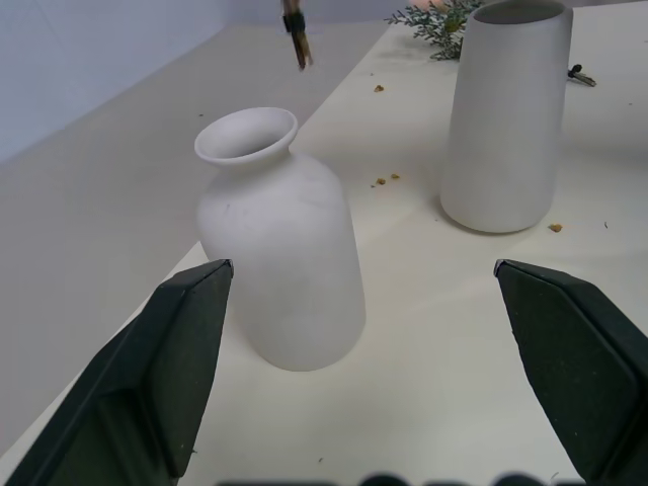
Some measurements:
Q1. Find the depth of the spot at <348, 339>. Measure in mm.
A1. 234 millimeters, roughly.

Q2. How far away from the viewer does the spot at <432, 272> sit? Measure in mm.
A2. About 274 millimeters from the camera.

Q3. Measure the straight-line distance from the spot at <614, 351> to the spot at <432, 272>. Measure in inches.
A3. Looks like 8.4 inches.

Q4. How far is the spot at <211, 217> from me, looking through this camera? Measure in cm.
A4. The depth is 17.8 centimeters.

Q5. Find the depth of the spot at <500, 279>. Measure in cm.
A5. 10.1 centimeters or so.

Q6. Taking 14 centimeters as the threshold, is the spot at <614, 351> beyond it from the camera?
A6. No.

